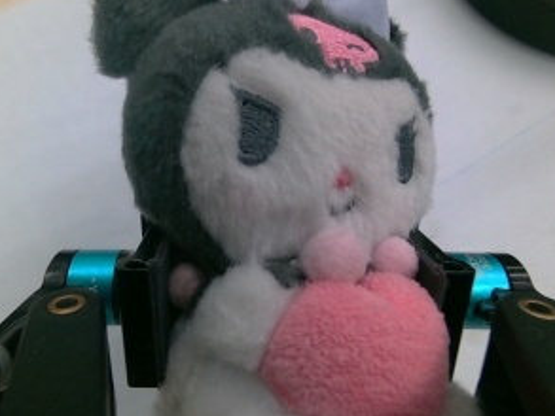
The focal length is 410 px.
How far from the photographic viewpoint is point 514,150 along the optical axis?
8.73 inches

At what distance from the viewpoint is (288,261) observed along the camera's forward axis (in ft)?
0.248

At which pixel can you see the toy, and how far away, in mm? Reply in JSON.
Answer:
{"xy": [288, 220], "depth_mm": 74}

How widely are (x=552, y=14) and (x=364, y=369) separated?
24.2cm

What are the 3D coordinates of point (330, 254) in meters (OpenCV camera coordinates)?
(0.009, 0.008, 0.073)

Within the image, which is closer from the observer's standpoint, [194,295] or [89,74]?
[194,295]

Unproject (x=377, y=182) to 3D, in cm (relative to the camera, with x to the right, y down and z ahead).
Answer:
(1.9, -0.5, 8.1)

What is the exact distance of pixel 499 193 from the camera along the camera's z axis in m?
0.211

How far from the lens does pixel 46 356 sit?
5.4 centimetres

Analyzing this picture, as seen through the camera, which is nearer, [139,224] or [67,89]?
[139,224]

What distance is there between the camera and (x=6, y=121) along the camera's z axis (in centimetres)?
18.7

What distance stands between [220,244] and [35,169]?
0.486ft

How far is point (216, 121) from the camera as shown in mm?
72

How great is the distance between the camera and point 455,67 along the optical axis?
23.7 centimetres

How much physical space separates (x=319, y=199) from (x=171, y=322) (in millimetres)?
39

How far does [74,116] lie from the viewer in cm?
19.3
